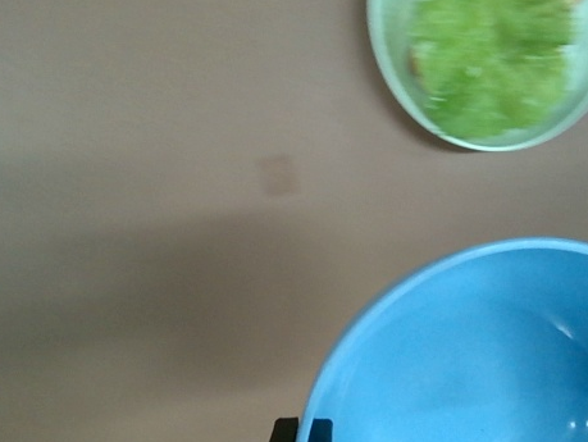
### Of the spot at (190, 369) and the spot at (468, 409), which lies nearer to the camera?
the spot at (468, 409)

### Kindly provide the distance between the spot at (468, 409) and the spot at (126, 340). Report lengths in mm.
286 millimetres

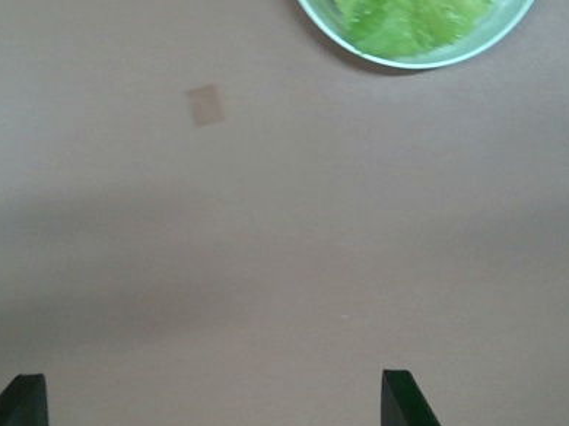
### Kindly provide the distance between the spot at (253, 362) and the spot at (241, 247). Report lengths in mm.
95 millimetres

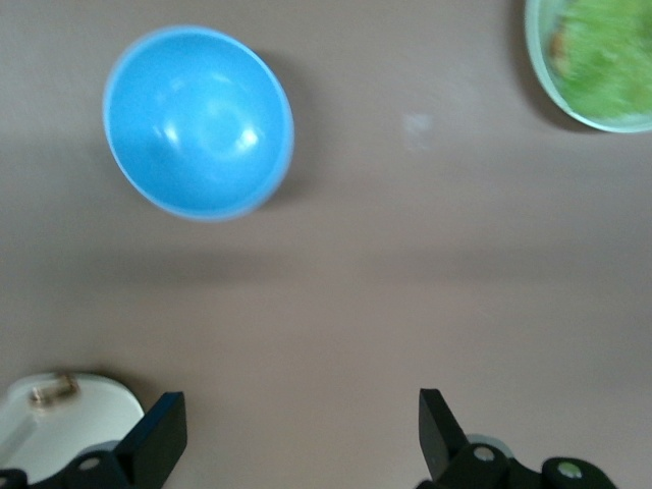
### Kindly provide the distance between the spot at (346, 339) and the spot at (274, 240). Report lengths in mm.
130 millimetres

